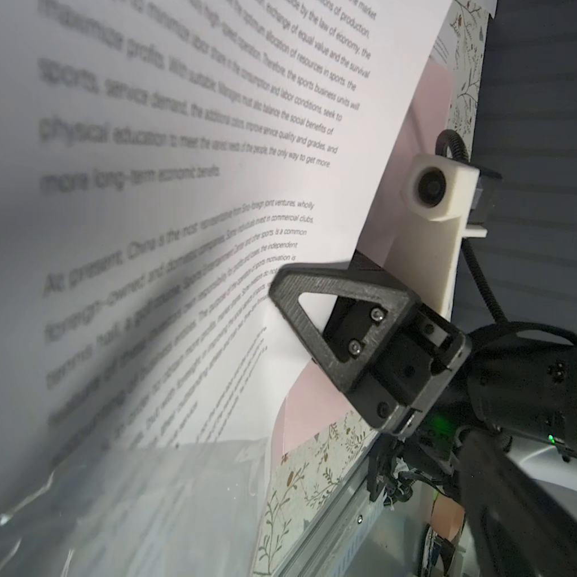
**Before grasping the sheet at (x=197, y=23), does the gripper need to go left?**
Yes.

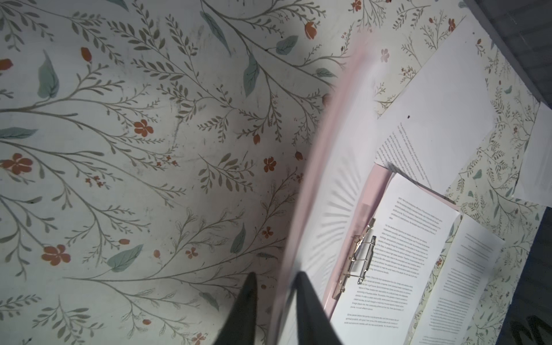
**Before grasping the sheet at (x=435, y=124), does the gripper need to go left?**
No.

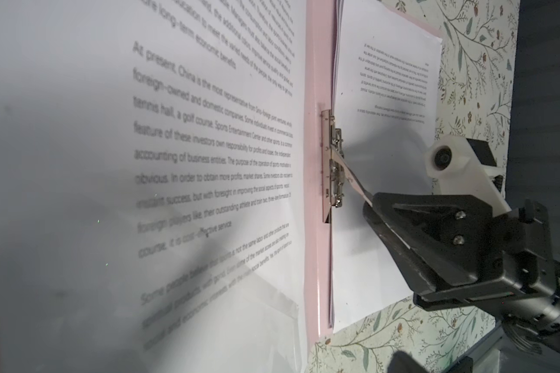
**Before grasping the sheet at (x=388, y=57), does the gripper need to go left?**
No.

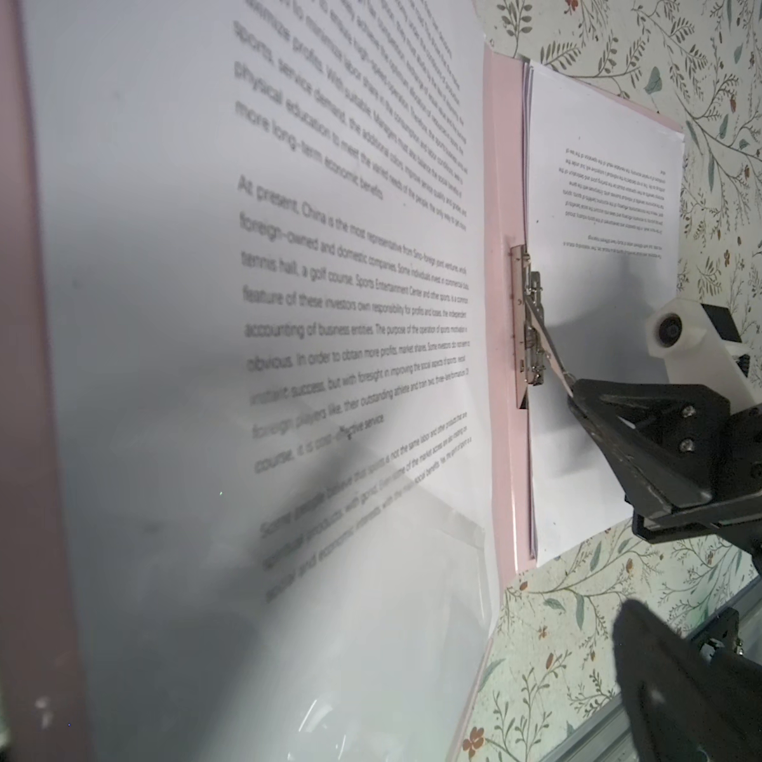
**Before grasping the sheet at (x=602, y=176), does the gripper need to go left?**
No.

